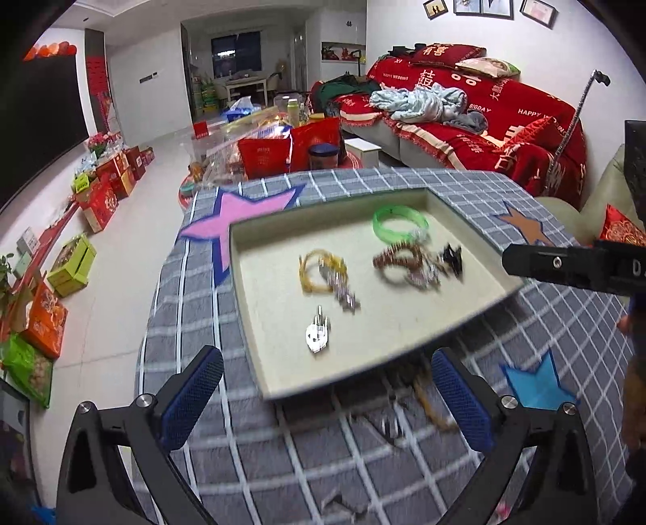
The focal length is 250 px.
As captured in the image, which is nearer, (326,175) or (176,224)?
(326,175)

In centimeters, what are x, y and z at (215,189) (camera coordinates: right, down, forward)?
(-20.4, -16.0, 40.8)

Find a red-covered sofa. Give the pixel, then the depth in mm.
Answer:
[503, 116], 1065 mm

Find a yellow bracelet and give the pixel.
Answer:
[319,271]

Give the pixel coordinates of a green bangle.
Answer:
[400, 220]

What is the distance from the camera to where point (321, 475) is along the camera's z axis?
134 mm

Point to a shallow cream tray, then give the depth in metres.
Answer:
(279, 364), 0.195 metres

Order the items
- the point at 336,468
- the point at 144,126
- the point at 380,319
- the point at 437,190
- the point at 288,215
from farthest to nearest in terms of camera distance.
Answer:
the point at 144,126
the point at 437,190
the point at 288,215
the point at 380,319
the point at 336,468

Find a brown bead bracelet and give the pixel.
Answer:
[398,263]

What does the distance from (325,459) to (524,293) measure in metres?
0.29

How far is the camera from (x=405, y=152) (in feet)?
4.61

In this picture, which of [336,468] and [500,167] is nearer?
[336,468]

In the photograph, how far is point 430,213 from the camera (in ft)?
1.14

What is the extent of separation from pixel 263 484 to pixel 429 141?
1497mm

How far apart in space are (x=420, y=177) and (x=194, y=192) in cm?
69.1

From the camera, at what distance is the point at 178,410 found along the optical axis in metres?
0.07

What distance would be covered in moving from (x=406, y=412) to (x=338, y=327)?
95 millimetres

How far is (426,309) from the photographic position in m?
0.23

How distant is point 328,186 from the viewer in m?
0.41

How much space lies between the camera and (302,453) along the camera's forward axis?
5.75 inches

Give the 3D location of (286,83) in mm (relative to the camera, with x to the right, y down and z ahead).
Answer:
(-888, -4383, 4371)

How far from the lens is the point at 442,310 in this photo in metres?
0.23

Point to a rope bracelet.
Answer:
[434,404]
